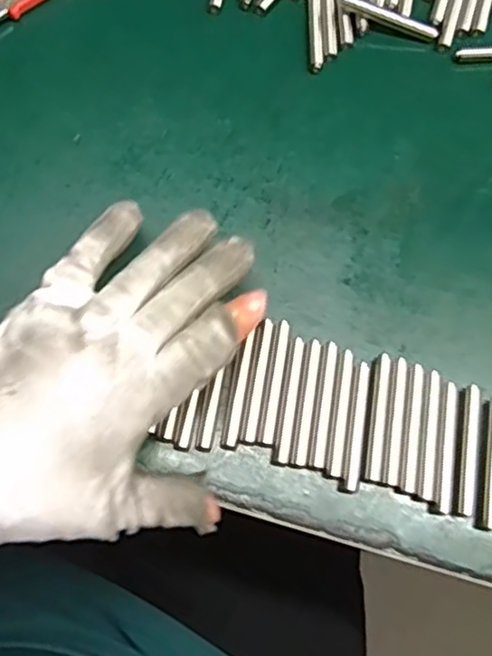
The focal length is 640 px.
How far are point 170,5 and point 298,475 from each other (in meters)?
0.270

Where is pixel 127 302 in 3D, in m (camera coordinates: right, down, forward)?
(-0.051, -0.011, 0.274)

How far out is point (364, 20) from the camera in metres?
0.367

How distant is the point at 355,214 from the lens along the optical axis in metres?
0.336

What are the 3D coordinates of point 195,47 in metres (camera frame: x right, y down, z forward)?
(-0.029, -0.160, 0.357)

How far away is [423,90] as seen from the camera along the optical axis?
0.364 metres

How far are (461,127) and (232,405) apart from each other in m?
0.203

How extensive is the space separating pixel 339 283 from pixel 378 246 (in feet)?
0.098

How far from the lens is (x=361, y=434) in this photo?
0.299 m

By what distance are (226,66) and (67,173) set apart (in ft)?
0.360

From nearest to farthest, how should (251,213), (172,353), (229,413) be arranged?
(172,353), (229,413), (251,213)

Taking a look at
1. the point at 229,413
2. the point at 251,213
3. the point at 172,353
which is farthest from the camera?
the point at 251,213

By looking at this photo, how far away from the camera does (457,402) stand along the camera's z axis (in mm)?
308

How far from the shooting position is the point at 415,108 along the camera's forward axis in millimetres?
360

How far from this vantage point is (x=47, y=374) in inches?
9.85

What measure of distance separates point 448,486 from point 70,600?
0.266 m

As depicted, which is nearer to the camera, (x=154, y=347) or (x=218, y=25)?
(x=154, y=347)

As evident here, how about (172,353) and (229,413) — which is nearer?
(172,353)

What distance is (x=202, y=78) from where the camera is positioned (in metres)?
0.352

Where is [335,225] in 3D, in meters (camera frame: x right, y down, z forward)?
(0.046, -0.053, 0.334)

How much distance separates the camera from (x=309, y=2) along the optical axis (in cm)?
36.9

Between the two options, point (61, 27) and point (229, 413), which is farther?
point (61, 27)

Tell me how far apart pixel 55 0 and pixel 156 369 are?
0.791 feet
